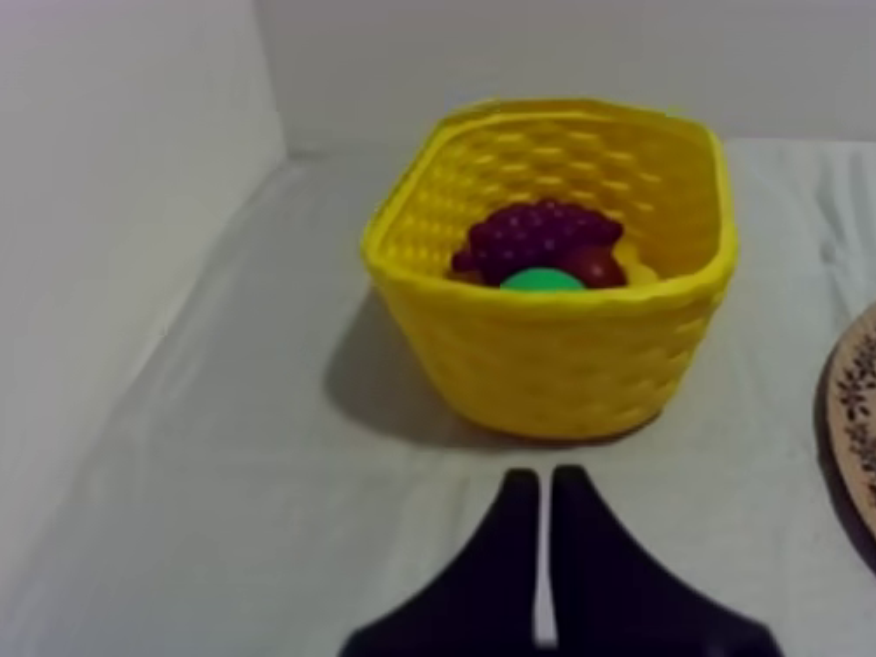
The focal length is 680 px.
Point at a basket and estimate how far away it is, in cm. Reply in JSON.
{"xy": [555, 364], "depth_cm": 31.9}
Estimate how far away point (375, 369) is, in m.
0.429
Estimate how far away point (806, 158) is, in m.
0.580
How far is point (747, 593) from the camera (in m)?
0.282
